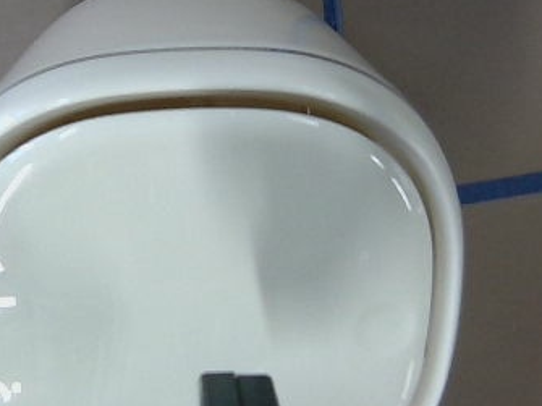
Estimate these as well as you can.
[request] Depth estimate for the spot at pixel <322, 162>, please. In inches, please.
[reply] Roughly 6.5 in from the viewpoint.
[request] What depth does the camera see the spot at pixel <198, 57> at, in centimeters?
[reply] I'd estimate 16.2 cm.
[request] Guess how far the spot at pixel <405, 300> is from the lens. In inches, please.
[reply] It's about 7.2 in away.
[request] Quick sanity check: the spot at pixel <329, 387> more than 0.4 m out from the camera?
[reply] no
